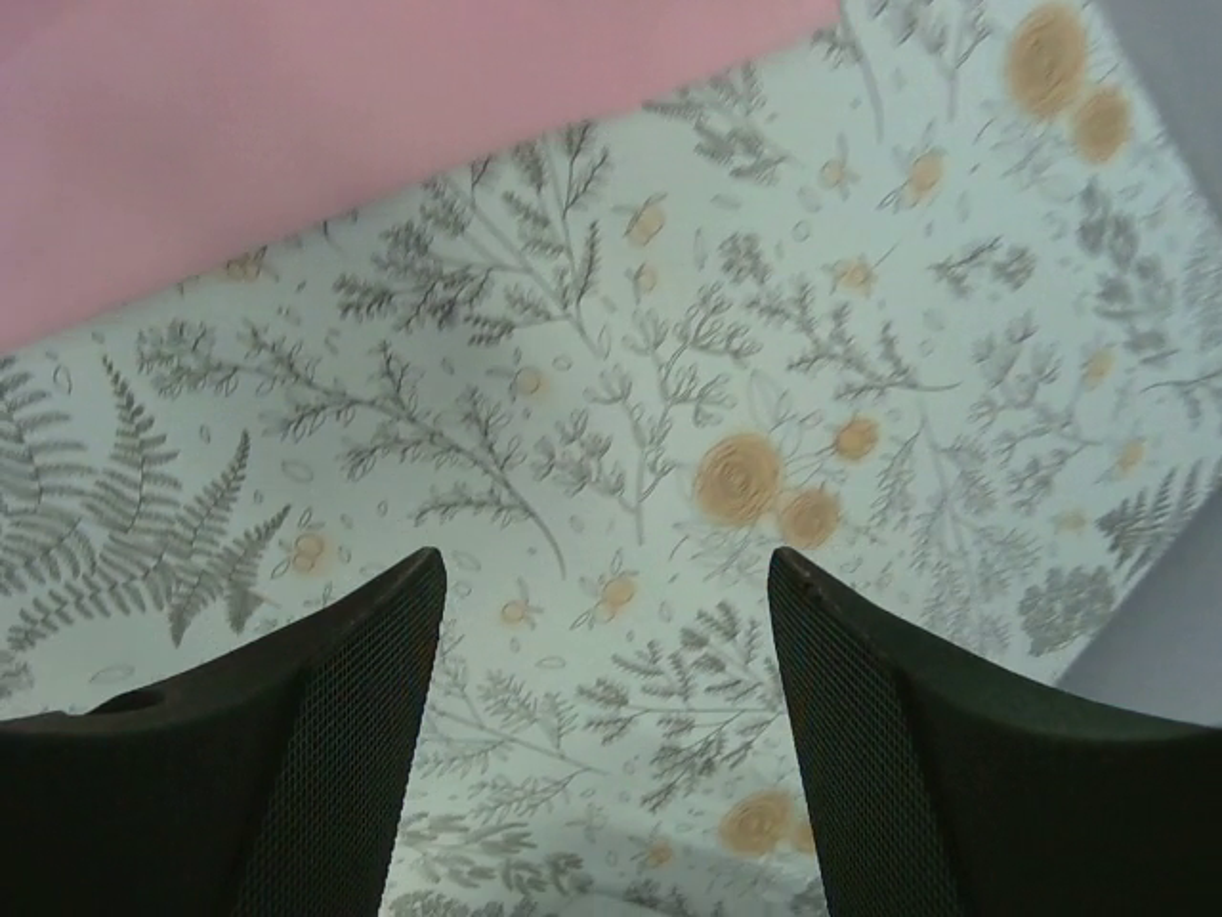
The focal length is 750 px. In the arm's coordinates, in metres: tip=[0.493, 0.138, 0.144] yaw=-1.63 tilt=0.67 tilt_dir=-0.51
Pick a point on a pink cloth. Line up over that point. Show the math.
Pink cloth: pixel (176, 134)
Spot straight below the gripper: (492, 429)
Offset right in the picture ≈ -0.086 m
Offset up in the picture ≈ 0.091 m
Picture right, in the arm's axes = (cos(yaw), sin(yaw)) = (cos(-1.63), sin(-1.63)) = (-0.059, -0.998)
Picture up, in the arm's axes = (-sin(yaw), cos(yaw)) = (0.998, -0.059)
Move = offset right × picture right + offset up × picture up = -0.086 × (-0.059, -0.998) + 0.091 × (0.998, -0.059) = (0.096, 0.080) m
New position = tip + move = (0.493, 0.138) + (0.096, 0.080) = (0.589, 0.218) m
Length of the move = √(0.096² + 0.080²) = 0.125 m
Lined up before moving (within 0.02 m)? 0.125 ≥ 0.02, so no
